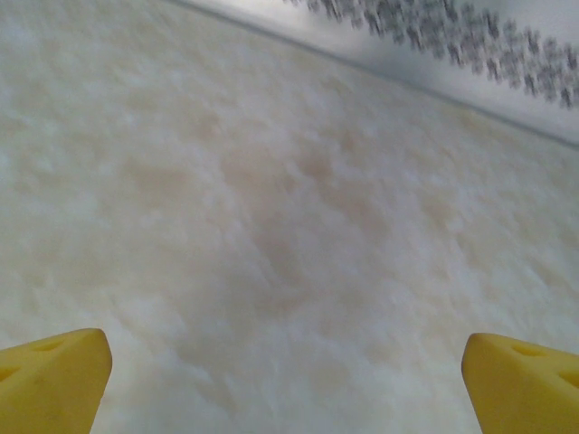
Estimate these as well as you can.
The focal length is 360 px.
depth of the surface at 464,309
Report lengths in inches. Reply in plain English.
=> From where the picture was taken, the surface at 464,309 is about 12 in away.
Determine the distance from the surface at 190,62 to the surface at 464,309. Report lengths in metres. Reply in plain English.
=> The surface at 190,62 and the surface at 464,309 are 0.36 m apart.
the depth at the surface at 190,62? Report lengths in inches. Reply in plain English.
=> From the lens, the surface at 190,62 is about 15 in away.
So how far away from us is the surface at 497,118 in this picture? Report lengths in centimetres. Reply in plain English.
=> The range from the camera to the surface at 497,118 is 51 cm.
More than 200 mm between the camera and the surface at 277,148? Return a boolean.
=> true
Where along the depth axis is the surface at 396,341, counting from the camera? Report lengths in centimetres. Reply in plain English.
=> The estimated depth of the surface at 396,341 from the camera is 27 cm.
